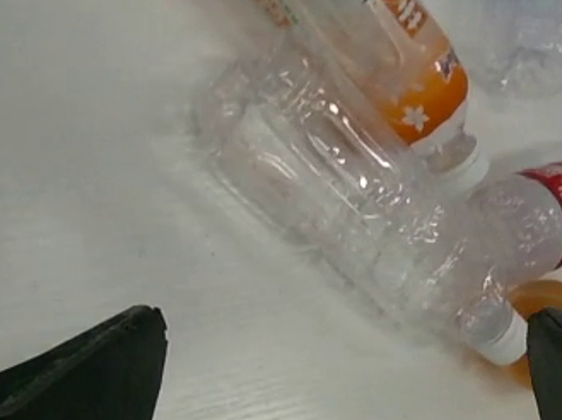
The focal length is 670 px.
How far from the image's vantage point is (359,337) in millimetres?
341

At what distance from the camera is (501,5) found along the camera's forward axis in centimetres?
44.1

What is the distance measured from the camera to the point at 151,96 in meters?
0.29

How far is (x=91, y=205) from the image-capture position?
27.5 centimetres

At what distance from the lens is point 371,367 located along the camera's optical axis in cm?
34.3

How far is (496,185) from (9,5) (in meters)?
0.25

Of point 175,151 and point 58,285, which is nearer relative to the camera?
point 58,285

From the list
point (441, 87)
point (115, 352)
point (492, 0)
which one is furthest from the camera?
point (492, 0)

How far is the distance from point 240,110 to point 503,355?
188 mm

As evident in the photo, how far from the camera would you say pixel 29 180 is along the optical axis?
0.26 meters

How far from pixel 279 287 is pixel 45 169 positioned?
0.11 metres

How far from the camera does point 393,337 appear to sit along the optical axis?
0.35m

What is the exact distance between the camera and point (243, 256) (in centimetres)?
31.0

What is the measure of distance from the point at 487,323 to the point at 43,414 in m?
0.28

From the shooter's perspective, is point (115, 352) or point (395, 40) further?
point (395, 40)

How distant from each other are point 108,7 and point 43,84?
44 mm

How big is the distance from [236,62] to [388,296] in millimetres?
143

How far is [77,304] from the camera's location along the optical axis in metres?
0.27

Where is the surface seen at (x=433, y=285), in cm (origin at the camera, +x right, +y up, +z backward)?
(8.1, -4.0, -34.6)

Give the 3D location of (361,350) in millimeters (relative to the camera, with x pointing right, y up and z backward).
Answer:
(42, -73, -341)

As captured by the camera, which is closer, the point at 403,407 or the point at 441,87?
the point at 441,87

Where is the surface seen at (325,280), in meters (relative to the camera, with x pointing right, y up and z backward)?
(0.023, -0.036, -0.334)

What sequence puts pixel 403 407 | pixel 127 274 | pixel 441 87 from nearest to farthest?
1. pixel 127 274
2. pixel 441 87
3. pixel 403 407
